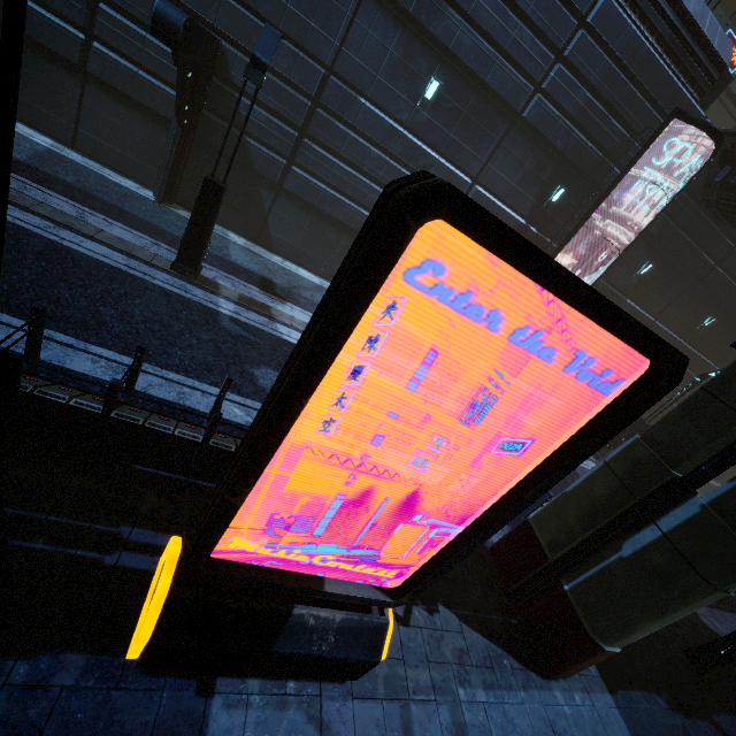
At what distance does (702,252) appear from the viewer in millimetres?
16156

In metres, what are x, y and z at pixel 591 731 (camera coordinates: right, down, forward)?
(3.43, 5.59, 5.65)

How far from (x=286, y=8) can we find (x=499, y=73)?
6.64 meters

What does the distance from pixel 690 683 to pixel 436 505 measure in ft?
23.4

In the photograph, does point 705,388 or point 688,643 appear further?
point 688,643

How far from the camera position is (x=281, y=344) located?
9.41 metres

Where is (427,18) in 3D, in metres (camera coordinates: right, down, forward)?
(1.73, -10.19, 10.74)

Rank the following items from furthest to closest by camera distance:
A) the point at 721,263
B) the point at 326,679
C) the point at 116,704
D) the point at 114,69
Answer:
the point at 721,263
the point at 114,69
the point at 326,679
the point at 116,704

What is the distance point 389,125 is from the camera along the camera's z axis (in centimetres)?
1212

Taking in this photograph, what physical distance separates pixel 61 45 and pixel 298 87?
6436mm

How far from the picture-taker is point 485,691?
5230 millimetres

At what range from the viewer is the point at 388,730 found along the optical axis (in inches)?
167

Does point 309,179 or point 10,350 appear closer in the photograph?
point 10,350

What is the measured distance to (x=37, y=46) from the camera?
1027 centimetres

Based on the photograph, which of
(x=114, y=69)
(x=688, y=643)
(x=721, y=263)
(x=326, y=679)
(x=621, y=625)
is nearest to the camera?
(x=326, y=679)

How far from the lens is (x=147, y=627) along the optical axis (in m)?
3.23

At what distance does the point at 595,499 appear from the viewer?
610cm

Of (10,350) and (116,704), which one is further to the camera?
(10,350)

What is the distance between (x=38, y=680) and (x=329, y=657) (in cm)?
254

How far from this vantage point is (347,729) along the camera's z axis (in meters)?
4.05

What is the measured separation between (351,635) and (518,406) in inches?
538

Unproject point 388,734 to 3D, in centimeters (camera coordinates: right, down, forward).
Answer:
(23, 420, 421)

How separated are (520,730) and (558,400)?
58.4ft
